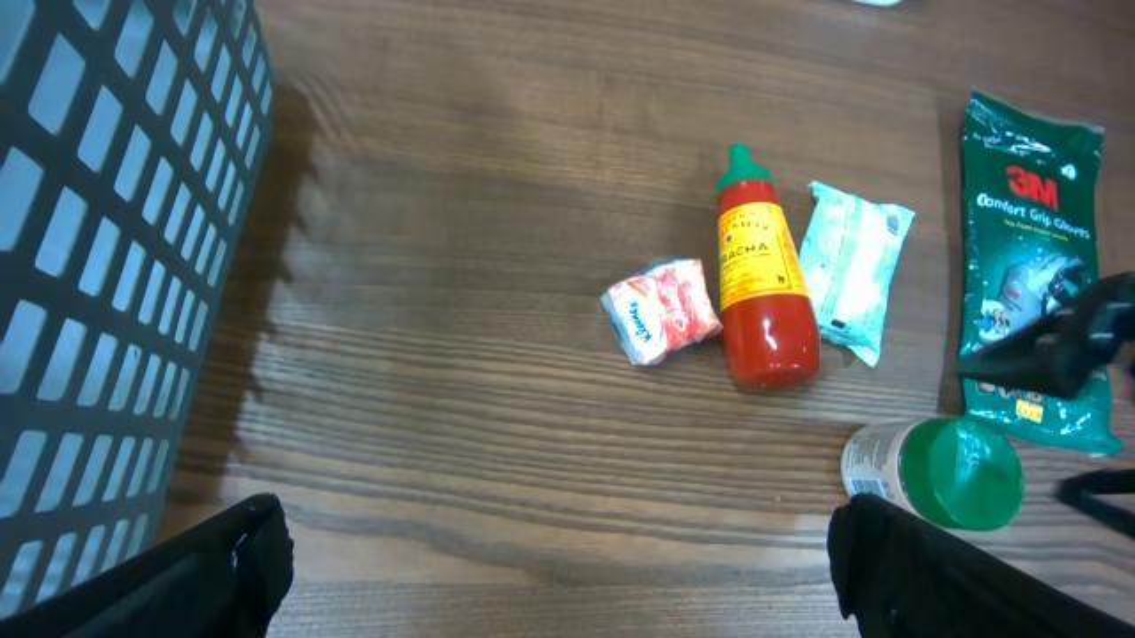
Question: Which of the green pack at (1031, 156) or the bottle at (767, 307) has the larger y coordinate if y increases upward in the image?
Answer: the green pack

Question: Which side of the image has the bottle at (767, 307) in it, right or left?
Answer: right

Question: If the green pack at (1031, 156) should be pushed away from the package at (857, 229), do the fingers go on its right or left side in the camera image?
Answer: left

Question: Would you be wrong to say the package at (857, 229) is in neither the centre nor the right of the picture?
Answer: yes

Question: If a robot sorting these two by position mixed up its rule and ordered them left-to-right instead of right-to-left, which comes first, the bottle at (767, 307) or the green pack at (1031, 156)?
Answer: the bottle

